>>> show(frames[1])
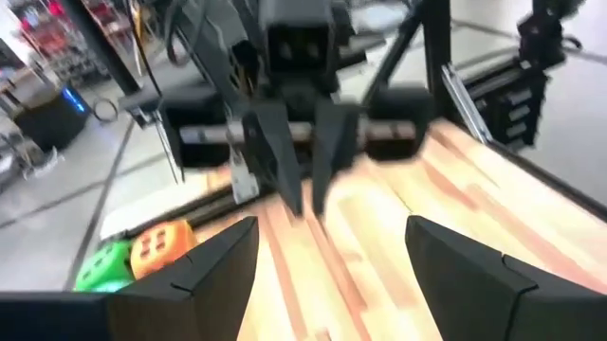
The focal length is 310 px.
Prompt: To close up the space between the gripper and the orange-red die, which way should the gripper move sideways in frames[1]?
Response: Left

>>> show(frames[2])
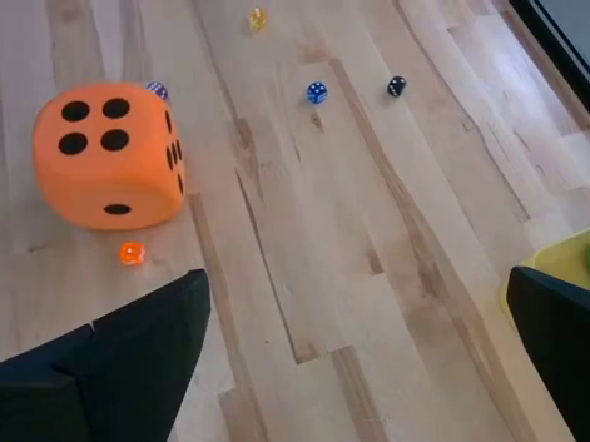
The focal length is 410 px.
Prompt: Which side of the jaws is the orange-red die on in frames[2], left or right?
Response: Left

